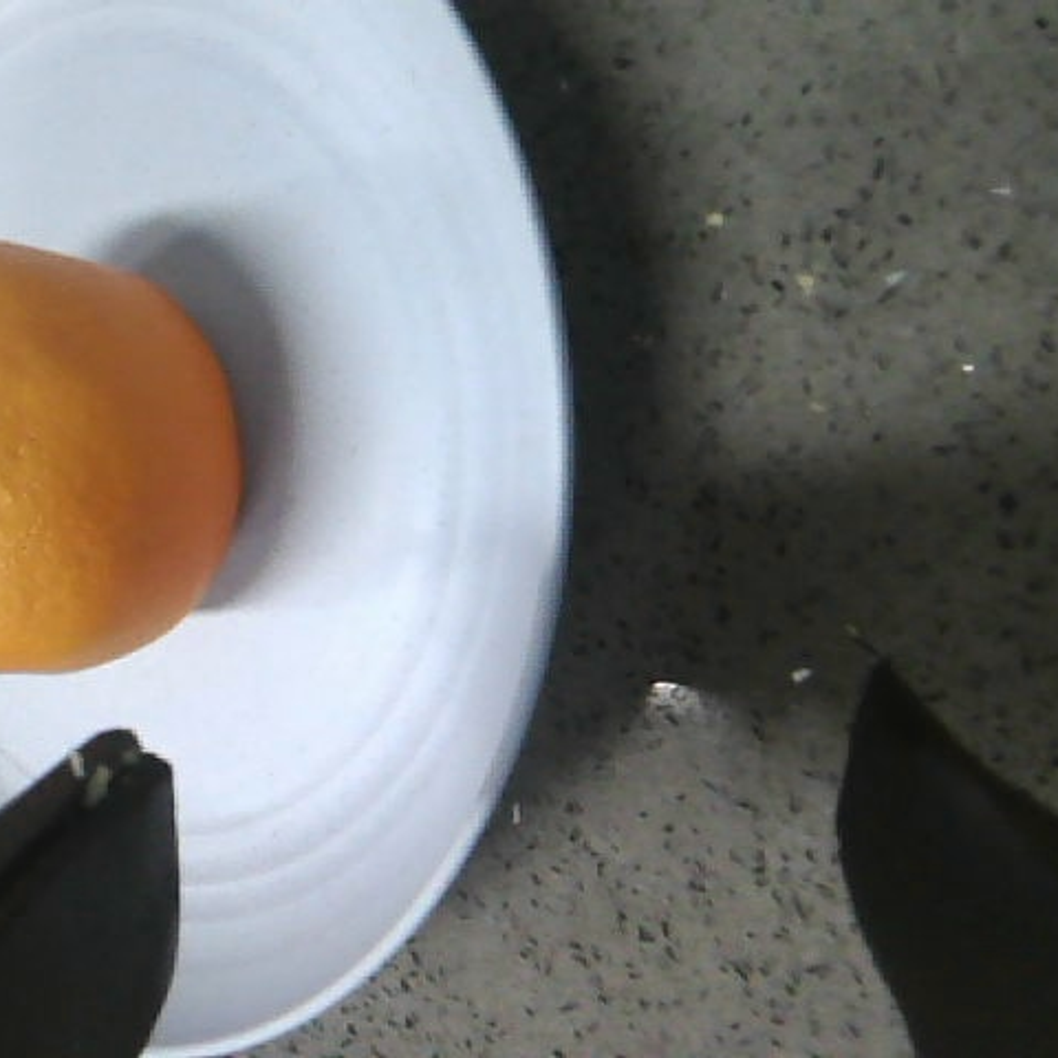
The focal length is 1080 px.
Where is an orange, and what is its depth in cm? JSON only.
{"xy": [16, 452], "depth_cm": 15.6}
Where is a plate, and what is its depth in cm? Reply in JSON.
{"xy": [300, 164], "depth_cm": 19.1}
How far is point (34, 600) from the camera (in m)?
0.161
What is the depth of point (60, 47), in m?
0.216
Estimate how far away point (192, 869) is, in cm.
21.1
